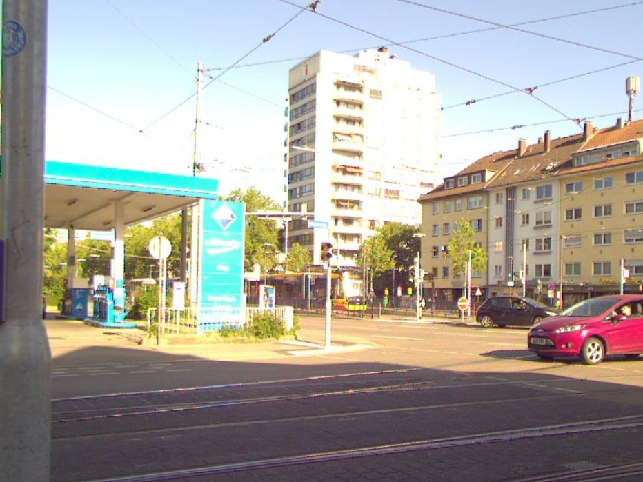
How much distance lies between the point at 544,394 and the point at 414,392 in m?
1.72

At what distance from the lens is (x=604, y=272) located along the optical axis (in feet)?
222

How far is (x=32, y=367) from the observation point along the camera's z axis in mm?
12506

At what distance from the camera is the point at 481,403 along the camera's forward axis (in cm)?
818

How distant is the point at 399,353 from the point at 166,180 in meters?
11.6

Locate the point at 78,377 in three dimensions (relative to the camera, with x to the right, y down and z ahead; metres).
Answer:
(-3.77, 2.04, 10.38)

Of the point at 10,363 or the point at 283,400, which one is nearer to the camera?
the point at 283,400

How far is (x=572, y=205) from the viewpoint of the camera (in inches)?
2941

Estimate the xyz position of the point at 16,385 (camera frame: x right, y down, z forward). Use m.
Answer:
(-4.36, 1.98, 9.54)

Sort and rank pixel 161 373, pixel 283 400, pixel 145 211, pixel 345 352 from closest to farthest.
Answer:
pixel 283 400
pixel 161 373
pixel 345 352
pixel 145 211

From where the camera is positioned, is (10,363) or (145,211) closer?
(10,363)

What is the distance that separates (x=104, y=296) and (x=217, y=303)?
7.84 metres

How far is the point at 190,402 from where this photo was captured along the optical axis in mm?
8149

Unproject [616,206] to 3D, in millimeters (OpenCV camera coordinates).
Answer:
(28804, -3129, 67109)

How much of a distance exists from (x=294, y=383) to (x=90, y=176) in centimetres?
1485

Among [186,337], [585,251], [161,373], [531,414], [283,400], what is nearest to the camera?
[531,414]

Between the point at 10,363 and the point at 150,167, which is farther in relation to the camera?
the point at 150,167

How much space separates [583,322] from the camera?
1474cm

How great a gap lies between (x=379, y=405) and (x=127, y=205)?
23.1m

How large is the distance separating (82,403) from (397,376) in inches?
199

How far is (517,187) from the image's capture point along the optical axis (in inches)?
3082

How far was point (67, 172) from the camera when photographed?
2185cm

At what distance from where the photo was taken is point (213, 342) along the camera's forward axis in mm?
17543
